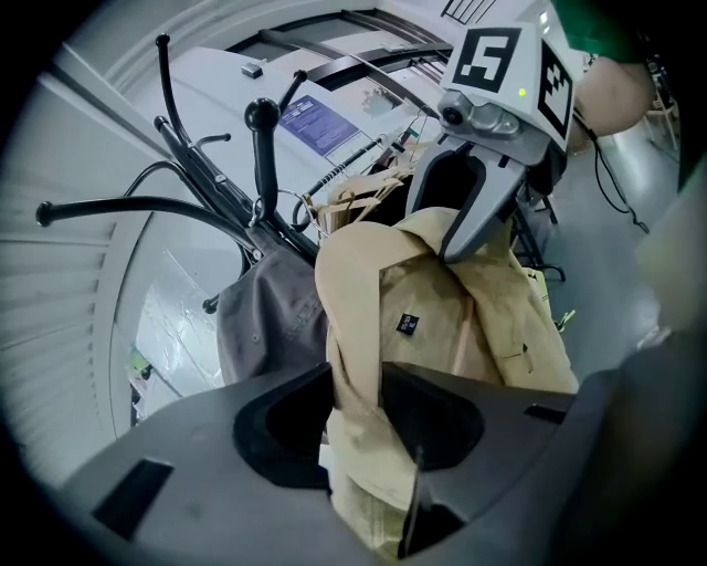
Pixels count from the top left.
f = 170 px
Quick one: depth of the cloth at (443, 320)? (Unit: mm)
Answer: 123 mm
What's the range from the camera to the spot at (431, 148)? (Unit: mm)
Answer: 130 mm
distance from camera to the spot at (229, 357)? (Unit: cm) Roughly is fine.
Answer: 10 cm
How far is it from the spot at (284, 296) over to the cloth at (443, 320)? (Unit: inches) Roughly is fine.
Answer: 5 in
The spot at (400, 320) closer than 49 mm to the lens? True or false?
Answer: false
